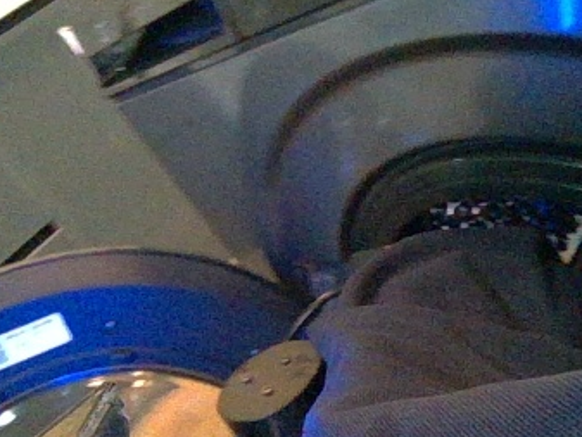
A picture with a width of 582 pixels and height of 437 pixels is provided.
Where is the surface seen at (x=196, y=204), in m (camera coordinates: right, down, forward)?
(-0.079, -0.011, 0.584)

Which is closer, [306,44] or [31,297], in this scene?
[306,44]

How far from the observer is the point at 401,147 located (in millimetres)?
385

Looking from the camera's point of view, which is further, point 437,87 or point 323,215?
point 323,215

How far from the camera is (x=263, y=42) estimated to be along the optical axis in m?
0.391

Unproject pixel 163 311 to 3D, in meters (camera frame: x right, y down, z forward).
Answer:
(-0.099, 0.073, 0.543)

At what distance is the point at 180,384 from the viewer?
0.558 m

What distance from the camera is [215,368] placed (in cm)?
56.5

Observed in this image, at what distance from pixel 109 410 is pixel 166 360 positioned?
1.568 feet

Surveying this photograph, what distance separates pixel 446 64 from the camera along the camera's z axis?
0.320 m

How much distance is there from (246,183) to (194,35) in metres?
0.120

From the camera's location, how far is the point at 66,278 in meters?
0.525

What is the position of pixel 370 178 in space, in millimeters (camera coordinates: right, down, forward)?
(49, -24, 421)

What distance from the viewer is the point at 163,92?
490 millimetres

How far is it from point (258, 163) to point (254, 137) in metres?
0.024

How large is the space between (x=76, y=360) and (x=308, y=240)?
7.96 inches

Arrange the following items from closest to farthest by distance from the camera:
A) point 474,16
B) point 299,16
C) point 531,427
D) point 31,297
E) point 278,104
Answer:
1. point 531,427
2. point 474,16
3. point 299,16
4. point 278,104
5. point 31,297

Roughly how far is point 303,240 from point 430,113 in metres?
0.187

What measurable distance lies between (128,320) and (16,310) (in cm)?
8.0

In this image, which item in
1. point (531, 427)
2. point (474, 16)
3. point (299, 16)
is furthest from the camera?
point (299, 16)

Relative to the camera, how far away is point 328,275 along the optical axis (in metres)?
0.524

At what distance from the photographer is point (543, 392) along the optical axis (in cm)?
10.2

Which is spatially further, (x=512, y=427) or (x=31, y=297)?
(x=31, y=297)
